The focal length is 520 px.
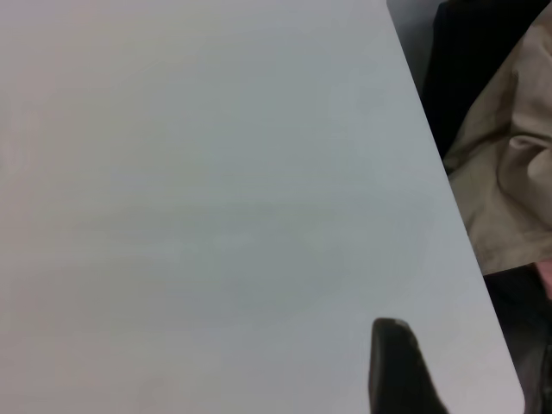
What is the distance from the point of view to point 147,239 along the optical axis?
1.743ft

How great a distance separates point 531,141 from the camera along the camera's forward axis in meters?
0.732

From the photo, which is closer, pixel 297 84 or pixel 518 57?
pixel 297 84

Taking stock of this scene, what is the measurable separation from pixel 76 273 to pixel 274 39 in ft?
1.287

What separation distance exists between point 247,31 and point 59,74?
0.242m

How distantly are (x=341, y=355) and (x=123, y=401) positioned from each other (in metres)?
0.195

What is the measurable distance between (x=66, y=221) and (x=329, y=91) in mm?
340

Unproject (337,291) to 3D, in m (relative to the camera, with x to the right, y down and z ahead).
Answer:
(0.065, 0.078, 0.513)

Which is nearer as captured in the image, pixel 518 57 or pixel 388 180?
pixel 388 180

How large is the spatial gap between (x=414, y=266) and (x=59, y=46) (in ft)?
1.661

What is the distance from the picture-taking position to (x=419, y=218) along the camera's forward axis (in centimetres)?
56.1

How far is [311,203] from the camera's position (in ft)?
1.849

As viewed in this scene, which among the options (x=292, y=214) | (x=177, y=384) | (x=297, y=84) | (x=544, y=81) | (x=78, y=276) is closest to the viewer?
(x=177, y=384)

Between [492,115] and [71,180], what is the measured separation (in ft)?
2.097

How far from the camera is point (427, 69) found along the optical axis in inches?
43.18

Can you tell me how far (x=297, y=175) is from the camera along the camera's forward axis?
0.582 meters

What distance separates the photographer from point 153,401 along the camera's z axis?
451 millimetres

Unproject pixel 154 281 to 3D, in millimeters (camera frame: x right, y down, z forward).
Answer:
(-113, 68, 508)

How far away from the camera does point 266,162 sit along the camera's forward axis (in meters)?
0.589

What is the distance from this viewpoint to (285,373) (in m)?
0.469

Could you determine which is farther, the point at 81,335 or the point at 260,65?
the point at 260,65

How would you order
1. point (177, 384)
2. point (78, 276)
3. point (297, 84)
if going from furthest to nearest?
point (297, 84)
point (78, 276)
point (177, 384)

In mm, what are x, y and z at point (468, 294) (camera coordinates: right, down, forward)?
(193, 82, 518)
